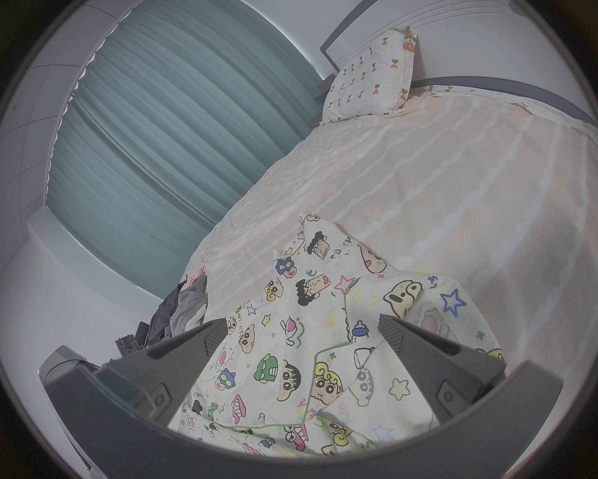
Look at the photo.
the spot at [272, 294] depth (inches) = 11.3
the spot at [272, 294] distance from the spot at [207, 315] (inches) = 13.0
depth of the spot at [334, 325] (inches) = 7.5
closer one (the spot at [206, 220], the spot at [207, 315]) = spot at [207, 315]
